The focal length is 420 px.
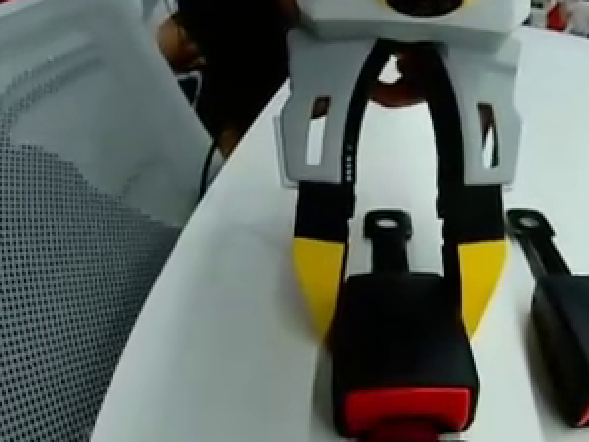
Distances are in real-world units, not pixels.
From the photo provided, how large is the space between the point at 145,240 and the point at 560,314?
262mm

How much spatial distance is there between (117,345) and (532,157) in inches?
13.67

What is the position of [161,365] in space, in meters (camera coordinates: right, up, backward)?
(-0.065, -0.064, -0.184)

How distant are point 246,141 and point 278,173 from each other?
0.270ft

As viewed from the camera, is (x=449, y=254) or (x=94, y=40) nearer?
(x=449, y=254)

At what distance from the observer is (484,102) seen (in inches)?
6.28

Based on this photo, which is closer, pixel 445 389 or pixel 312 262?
pixel 445 389

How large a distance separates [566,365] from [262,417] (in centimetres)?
12.2

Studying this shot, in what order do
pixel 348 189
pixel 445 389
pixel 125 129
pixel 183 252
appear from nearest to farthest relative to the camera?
pixel 445 389
pixel 348 189
pixel 183 252
pixel 125 129

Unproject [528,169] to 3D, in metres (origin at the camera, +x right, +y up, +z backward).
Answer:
(0.184, 0.048, -0.300)

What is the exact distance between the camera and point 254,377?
6.77 inches

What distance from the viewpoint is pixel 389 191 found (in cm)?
28.6

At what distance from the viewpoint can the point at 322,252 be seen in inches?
6.81

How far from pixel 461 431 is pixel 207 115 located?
1616mm

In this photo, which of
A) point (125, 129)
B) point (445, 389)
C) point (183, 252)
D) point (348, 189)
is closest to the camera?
point (445, 389)

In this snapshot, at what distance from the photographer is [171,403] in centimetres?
16.6

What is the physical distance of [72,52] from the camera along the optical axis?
26.3cm

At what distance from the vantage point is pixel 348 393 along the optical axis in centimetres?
12.6

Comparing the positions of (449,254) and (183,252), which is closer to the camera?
(449,254)

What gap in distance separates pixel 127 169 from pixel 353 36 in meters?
0.204

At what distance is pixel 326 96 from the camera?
6.53 inches

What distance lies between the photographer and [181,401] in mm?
166

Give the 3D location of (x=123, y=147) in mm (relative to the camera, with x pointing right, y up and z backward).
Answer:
(-130, 59, -298)
